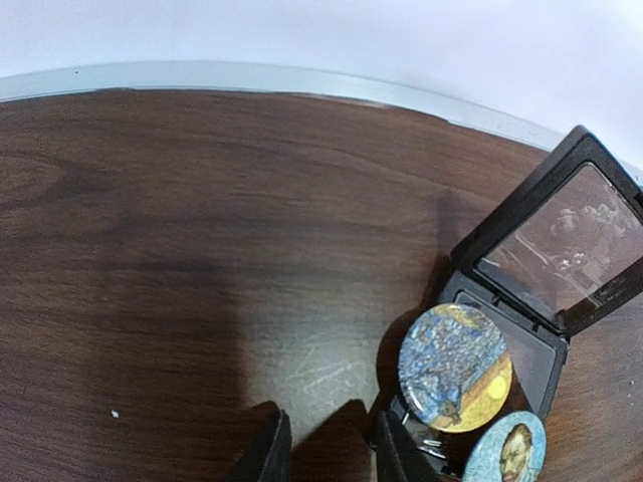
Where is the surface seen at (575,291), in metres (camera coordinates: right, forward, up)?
(0.096, 0.107, -0.016)

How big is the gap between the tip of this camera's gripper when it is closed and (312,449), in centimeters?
1.5

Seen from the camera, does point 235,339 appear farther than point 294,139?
No

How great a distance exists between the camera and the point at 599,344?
136 mm

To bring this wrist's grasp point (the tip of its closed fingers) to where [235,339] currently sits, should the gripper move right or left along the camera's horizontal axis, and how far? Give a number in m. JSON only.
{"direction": "left", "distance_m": 0.032}

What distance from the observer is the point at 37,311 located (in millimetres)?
90

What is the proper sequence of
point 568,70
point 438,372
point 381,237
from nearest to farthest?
point 438,372 → point 381,237 → point 568,70

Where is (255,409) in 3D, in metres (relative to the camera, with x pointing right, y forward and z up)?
(-0.024, 0.099, -0.051)

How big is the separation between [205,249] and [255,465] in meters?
0.073

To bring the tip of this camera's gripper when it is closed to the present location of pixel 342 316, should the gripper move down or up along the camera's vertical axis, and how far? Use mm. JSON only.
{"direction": "up", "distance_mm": 31}

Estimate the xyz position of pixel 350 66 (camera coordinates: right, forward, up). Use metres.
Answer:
(0.011, 0.165, 0.100)

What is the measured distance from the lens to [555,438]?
115mm

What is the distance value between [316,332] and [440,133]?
0.109 metres

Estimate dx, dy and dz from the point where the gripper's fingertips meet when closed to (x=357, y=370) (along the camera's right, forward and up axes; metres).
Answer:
(0.008, 0.016, 0.013)

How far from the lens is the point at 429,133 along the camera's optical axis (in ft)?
0.486

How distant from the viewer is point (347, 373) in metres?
0.108

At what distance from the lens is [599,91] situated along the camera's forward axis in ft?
0.514

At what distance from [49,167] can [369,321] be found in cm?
14.5

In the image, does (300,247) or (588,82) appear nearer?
(300,247)

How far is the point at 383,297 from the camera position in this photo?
0.119m

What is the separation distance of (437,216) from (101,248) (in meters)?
0.131

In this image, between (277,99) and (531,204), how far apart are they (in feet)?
0.356

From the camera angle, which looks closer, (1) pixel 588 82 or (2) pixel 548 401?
(2) pixel 548 401

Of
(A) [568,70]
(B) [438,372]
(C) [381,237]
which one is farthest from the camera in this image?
(A) [568,70]

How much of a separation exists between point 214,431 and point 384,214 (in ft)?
0.325

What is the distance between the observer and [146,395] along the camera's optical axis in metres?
0.092

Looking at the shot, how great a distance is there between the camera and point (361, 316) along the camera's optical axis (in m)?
0.115
